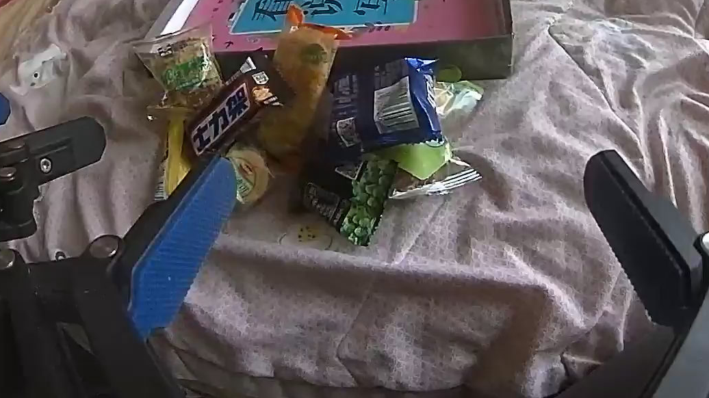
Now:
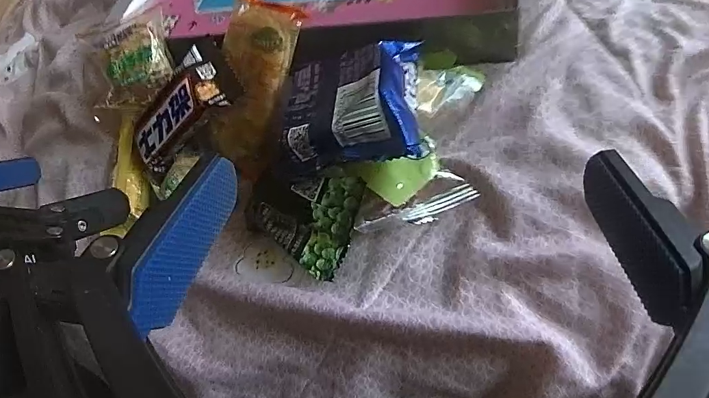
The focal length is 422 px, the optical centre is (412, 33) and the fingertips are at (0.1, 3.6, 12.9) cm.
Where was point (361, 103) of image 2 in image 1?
[397, 100]
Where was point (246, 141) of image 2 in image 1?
[290, 138]
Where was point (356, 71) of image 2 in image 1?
[388, 79]
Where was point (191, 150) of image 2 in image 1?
[242, 145]
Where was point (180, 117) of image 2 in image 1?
[236, 115]
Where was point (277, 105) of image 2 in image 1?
[319, 108]
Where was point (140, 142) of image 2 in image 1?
[194, 137]
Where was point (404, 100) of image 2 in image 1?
[428, 100]
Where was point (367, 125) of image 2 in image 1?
[401, 116]
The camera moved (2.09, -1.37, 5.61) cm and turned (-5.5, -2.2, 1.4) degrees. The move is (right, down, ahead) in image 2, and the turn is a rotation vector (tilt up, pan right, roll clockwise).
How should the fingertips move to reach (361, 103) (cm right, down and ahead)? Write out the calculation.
In image 1: (397, 100)
Lens distortion: small
Without the rotation = (397, 100) rotated by (5.5, 2.2, -1.4) degrees = (414, 59)
Shift in x = 414 − 361 = 53 px
Pixels from centre = 414 − 412 = 2 px
Depth = (focal length × move right − pixels from centre × move ahead) / shift = (422 × 2.09 − 2 × 5.61) / 53 = (881.98 − 11.22) / 53 = 870.76 / 53 = 16.4 cm
Right of the camera = (x − centre x) × depth / focal length = (361 − 412) × 16.4 / 422 = -2.0 cm
Down from the camera = (y − centre y) × depth / focal length = (103 − 33) × 16.4 / 422 = 2.7 cm
Offset = (right, down, depth) − fingertips = (-2.0, 2.7, 16.4) − (0.1, 3.6, 12.9) = (-2.1, -0.9, 3.5) cm
Between the fingers? no
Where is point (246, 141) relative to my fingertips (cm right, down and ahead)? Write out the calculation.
In image 1: (290, 138)
Lens distortion: too large to triangulate
Depth ≈ 19.6 cm
Right of the camera ≈ -8.4 cm
Down from the camera ≈ 5.4 cm
Offset = (right, down, depth) − fingertips = (-8.4, 5.4, 19.6) − (0.1, 3.6, 12.9) = (-8.5, 1.8, 6.7) cm
Between the fingers? no
